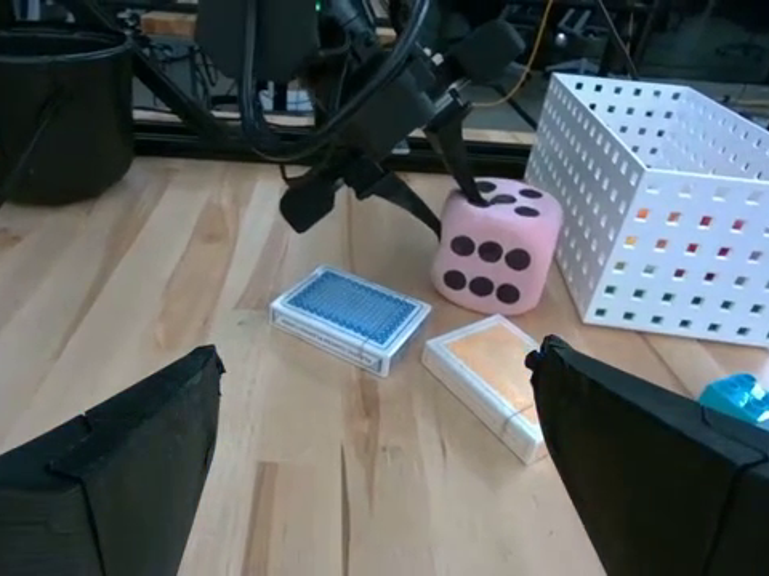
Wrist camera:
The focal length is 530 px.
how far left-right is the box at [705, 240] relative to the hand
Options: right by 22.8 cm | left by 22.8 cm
right by 22.8 cm
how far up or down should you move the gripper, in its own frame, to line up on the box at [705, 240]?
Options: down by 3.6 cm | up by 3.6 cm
down by 3.6 cm
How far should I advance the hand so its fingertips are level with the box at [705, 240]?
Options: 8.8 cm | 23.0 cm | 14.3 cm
23.0 cm
